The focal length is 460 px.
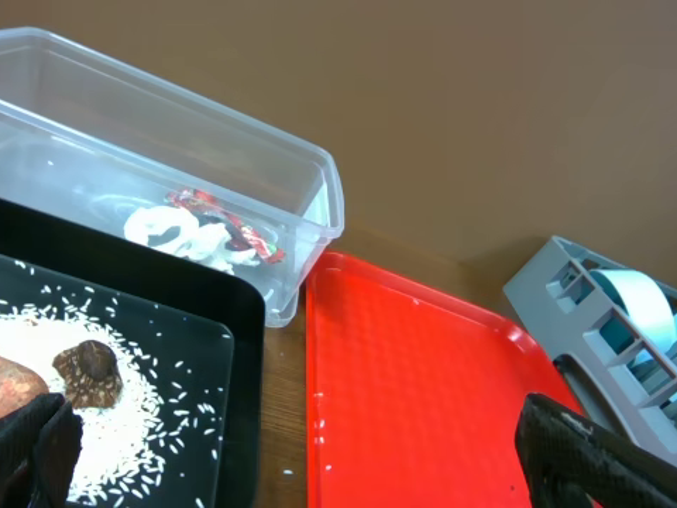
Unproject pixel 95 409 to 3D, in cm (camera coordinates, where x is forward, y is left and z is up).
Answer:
(24.6, 13.8, -8.8)

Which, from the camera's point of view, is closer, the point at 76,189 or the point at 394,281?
the point at 76,189

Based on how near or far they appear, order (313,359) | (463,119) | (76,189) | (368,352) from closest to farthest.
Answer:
(76,189)
(313,359)
(368,352)
(463,119)

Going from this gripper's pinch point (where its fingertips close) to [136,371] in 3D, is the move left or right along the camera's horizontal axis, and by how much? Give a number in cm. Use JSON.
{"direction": "left", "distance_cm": 11.9}

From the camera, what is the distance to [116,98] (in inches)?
17.25

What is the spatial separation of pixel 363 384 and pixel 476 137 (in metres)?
0.360

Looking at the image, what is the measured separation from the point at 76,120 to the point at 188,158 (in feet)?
0.387

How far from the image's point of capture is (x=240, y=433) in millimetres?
264

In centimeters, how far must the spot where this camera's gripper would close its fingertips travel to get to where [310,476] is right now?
21.4

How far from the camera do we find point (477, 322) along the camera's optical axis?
0.555 meters

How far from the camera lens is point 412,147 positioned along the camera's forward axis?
58.5 centimetres

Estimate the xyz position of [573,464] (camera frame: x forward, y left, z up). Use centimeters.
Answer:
(7.9, -3.9, -3.5)

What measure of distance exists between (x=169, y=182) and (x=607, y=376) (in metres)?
0.463

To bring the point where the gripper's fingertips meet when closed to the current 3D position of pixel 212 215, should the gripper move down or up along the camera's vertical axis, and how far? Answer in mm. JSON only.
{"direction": "up", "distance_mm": 62}

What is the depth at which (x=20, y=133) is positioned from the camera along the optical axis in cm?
28.0

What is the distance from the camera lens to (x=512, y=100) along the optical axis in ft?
1.852

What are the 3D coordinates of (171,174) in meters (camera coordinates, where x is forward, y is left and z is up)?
(0.297, 0.112, 0.053)

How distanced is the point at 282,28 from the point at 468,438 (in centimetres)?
45.1

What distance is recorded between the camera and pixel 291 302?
39.5 cm

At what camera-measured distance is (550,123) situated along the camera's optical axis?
58.3 centimetres

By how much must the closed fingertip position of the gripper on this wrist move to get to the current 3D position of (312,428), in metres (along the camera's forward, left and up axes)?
(0.218, 0.009, -0.085)

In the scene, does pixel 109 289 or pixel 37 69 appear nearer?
pixel 109 289

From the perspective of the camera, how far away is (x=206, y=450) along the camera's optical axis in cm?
26.2

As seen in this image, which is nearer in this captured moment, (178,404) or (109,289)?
(178,404)

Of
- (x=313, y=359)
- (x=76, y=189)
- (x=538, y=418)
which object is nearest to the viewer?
(x=538, y=418)

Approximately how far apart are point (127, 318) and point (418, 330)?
0.286m

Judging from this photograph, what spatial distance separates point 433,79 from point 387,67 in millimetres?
57
